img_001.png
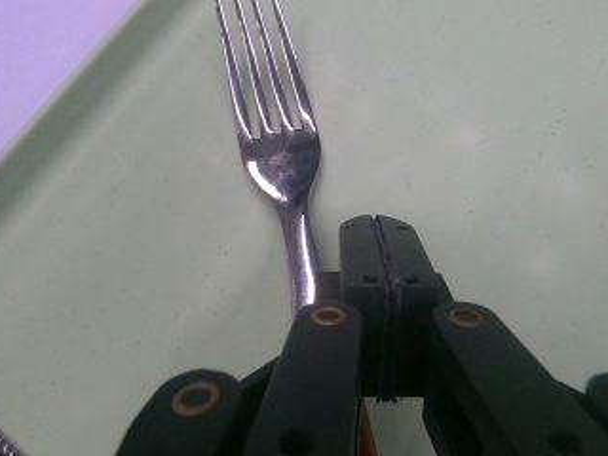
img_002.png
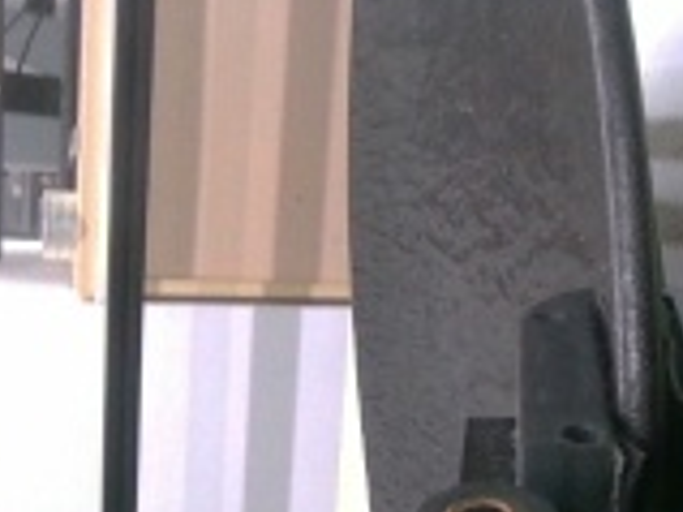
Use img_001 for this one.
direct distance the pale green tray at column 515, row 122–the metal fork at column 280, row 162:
3 inches
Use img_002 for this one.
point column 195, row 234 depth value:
60 inches
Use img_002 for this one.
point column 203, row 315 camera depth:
60 inches
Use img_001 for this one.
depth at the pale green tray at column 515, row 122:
5 inches
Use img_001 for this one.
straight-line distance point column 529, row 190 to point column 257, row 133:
3 inches
